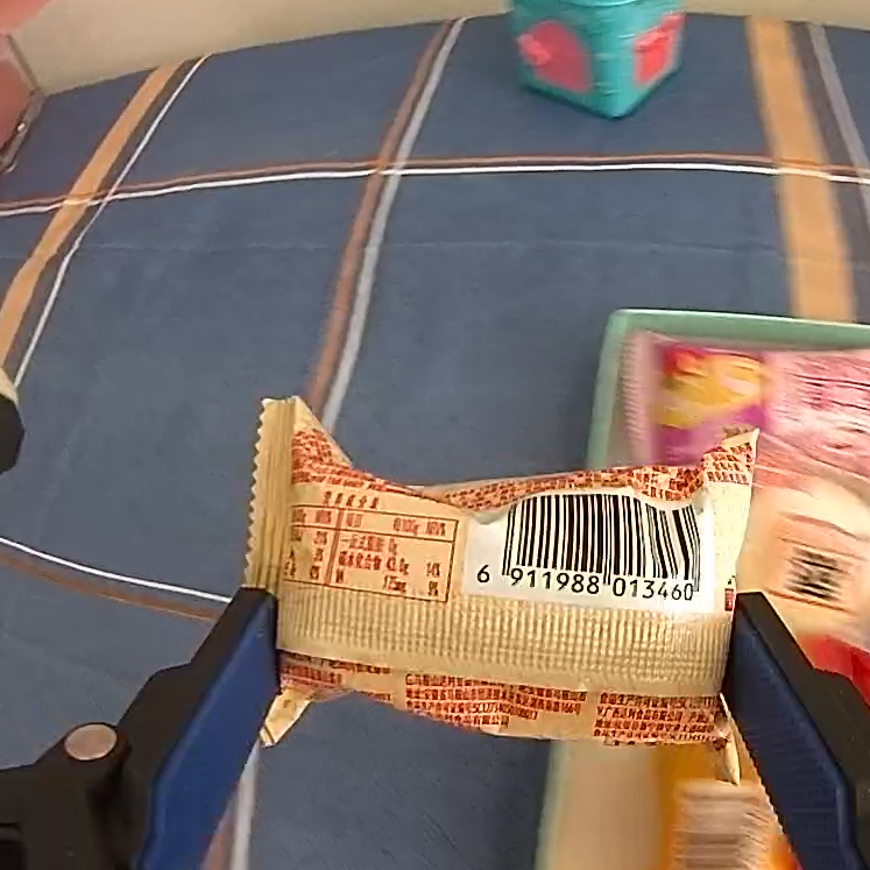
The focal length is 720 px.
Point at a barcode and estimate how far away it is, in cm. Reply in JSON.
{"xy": [580, 533], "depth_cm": 10.7}
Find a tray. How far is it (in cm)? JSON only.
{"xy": [599, 834], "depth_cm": 19.5}
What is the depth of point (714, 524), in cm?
11.1
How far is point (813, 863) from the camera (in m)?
0.07
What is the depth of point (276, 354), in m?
0.31
